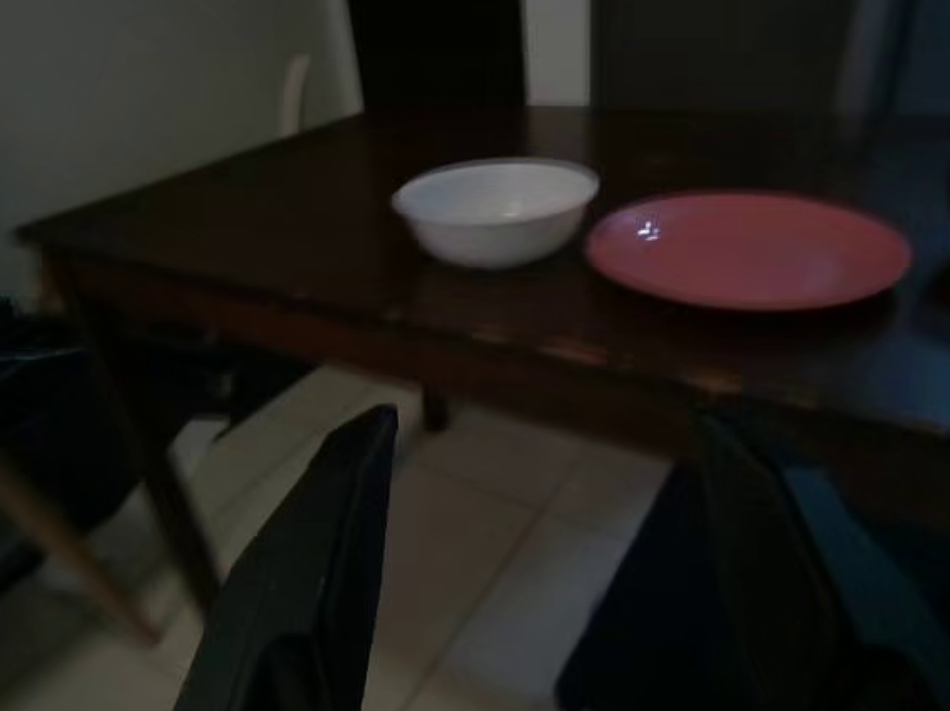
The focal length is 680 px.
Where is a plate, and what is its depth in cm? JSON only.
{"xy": [683, 239], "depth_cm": 48.4}
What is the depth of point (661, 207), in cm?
51.6
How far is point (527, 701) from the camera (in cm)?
85.7
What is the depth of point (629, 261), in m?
0.450
